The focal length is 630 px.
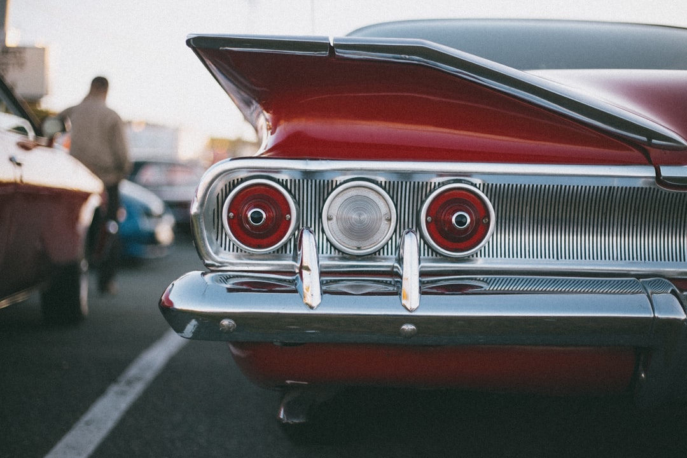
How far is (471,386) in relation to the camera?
169cm

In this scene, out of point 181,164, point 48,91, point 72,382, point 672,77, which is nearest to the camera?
point 672,77

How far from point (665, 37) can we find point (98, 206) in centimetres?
379

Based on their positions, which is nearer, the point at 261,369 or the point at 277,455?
the point at 261,369

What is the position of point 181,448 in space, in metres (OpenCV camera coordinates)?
(-0.60, 0.82, 2.35)

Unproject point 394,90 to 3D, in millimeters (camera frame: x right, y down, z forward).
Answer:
(139, -374, 1706)

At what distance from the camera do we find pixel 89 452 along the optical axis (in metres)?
2.30

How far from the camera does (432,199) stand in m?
1.73

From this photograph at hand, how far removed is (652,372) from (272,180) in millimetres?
1103

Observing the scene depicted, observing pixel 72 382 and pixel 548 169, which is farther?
pixel 72 382

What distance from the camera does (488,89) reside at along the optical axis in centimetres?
164

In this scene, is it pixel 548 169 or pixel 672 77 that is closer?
pixel 548 169

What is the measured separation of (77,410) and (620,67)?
2676 mm

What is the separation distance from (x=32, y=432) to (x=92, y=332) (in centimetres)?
175

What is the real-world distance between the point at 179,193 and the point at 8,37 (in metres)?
4.08

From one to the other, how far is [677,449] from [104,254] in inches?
170

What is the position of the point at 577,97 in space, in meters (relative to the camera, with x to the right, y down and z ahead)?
(0.61, -0.34, 1.64)

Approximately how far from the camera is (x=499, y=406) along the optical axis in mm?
2715

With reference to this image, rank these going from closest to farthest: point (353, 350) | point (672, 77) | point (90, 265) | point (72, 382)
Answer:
1. point (353, 350)
2. point (672, 77)
3. point (72, 382)
4. point (90, 265)

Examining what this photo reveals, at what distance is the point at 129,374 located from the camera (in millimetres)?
3270

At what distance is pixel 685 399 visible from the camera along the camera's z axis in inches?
64.1

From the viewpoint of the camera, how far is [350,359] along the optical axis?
1668 millimetres

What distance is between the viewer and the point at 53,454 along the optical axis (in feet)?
7.46
